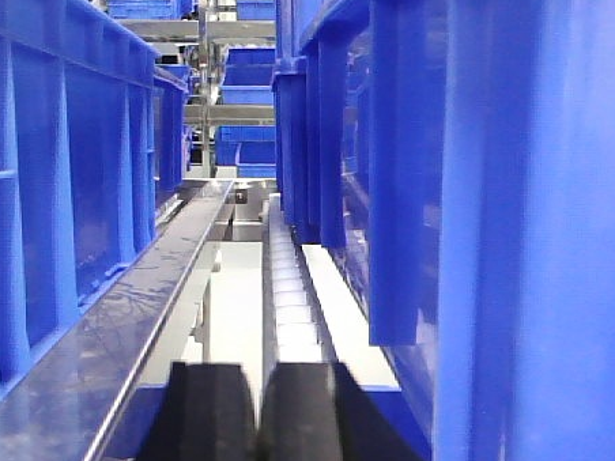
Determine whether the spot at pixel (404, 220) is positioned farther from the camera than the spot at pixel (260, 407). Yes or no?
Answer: yes
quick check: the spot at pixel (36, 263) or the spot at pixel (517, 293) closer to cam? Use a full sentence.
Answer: Comparing the spot at pixel (36, 263) and the spot at pixel (517, 293), the smaller distance from the camera belongs to the spot at pixel (517, 293).
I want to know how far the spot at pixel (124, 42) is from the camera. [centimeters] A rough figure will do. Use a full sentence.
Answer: From where the picture was taken, the spot at pixel (124, 42) is about 42 centimetres away.
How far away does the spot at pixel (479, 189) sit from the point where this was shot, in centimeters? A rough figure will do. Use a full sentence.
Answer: The spot at pixel (479, 189) sits 18 centimetres from the camera.
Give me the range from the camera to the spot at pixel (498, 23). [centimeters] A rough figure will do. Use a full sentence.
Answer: The range from the camera to the spot at pixel (498, 23) is 16 centimetres.
